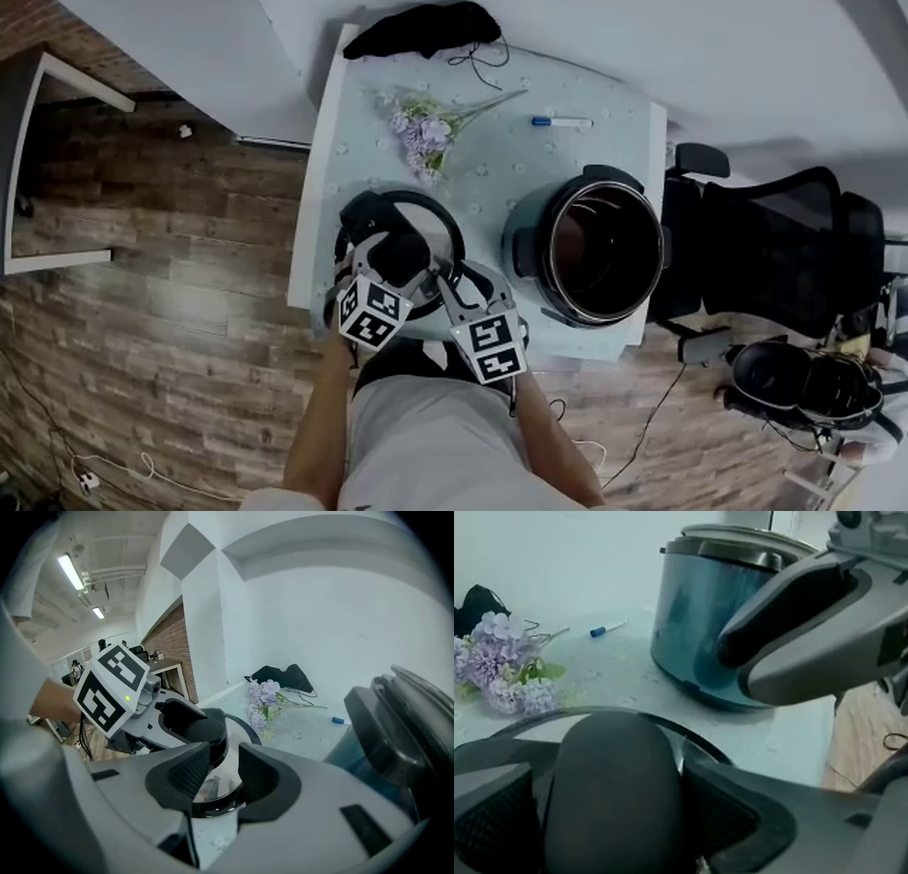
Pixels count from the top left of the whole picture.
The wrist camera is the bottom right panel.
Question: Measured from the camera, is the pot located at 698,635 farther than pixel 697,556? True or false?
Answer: True.

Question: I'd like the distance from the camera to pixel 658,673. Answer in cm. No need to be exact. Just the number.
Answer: 34

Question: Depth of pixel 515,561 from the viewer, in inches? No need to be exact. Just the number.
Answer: 13

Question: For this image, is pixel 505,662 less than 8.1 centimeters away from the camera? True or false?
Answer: False.

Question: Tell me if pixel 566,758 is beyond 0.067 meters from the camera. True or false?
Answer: True.

